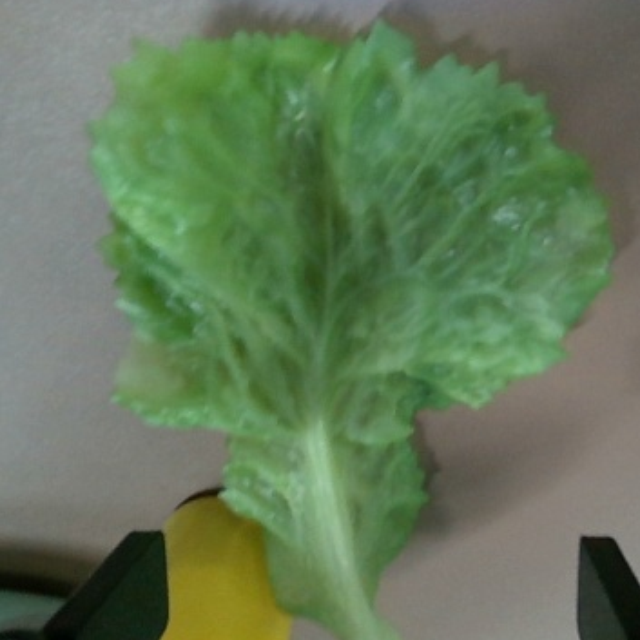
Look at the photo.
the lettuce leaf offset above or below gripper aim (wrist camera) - up 57 millimeters
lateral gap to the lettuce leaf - left 8 millimeters
